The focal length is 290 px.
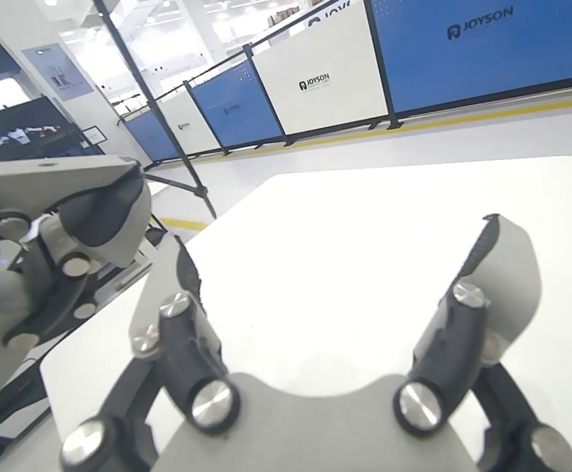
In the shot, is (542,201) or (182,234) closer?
(542,201)

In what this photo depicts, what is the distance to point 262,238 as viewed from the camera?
19.54 inches

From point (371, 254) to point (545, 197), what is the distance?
21.8 cm

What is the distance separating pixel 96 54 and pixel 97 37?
28.3 cm

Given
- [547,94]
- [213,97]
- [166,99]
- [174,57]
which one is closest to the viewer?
[547,94]

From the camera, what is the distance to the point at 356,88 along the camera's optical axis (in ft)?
7.53

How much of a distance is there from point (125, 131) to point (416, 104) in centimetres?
486.7

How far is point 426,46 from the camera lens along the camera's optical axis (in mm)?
1792

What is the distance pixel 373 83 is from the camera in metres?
2.19

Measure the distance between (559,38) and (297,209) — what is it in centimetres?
208.8

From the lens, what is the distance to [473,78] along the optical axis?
1.72 m

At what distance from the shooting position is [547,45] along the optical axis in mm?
1351

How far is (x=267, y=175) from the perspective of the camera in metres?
2.61

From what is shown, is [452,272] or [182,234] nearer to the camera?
[452,272]

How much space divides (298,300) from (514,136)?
182.4cm

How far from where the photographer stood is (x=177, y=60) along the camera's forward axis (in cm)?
538.5

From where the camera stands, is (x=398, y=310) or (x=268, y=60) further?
(x=268, y=60)

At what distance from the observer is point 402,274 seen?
0.970 ft

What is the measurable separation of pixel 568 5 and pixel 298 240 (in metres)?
2.14

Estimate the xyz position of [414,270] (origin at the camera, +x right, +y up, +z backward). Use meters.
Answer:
(0.150, -0.038, -0.293)

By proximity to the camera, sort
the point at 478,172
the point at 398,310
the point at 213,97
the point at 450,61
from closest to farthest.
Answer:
1. the point at 398,310
2. the point at 478,172
3. the point at 450,61
4. the point at 213,97

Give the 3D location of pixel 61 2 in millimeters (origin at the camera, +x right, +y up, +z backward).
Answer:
(-3504, 3718, -4563)

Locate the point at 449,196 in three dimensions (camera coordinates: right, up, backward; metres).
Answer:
(0.240, 0.058, -0.356)
